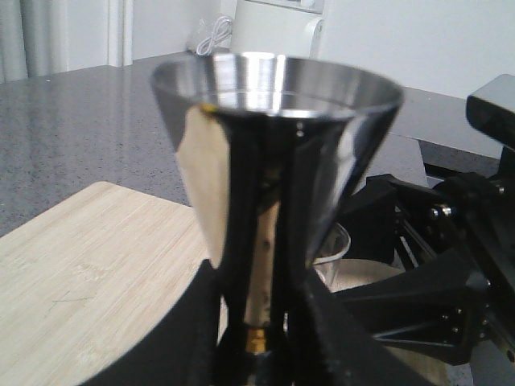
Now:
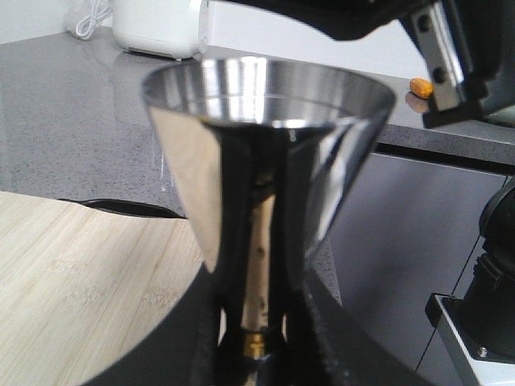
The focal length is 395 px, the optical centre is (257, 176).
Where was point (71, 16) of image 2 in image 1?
[193, 37]
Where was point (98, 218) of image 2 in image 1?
hidden
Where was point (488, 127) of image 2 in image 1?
out of view
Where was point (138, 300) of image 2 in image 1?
hidden
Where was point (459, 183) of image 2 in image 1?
out of view
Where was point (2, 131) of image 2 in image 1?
[138, 138]
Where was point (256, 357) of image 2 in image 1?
moved
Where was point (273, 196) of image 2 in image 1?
moved
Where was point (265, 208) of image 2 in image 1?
moved
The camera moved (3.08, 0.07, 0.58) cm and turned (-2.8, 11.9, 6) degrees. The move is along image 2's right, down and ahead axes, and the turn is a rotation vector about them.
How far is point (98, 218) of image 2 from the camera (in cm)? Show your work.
Match in image 1: hidden, so can't triangulate
Estimated depth ≈ 28.7 cm
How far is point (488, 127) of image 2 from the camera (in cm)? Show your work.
Match in image 1: out of view, so can't triangulate
Estimated depth ≈ 79.4 cm
